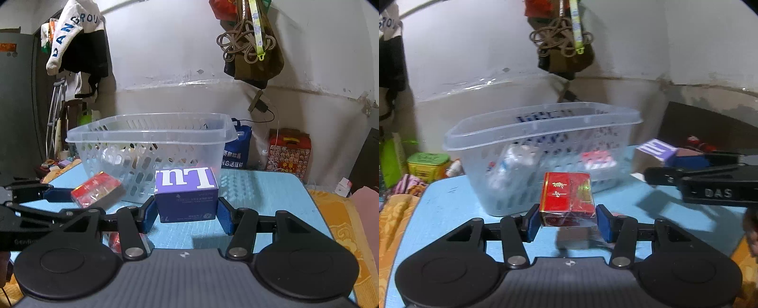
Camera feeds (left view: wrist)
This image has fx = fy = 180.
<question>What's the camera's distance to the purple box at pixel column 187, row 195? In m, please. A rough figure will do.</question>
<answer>0.13 m</answer>
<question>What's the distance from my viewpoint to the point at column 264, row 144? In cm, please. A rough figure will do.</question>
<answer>97 cm</answer>
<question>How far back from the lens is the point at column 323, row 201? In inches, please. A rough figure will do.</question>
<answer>22 in</answer>
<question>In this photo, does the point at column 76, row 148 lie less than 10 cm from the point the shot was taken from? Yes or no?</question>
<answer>No</answer>
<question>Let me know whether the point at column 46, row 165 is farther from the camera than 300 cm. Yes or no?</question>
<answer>No</answer>
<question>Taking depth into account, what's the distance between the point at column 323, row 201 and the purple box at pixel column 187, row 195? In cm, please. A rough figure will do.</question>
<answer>74 cm</answer>
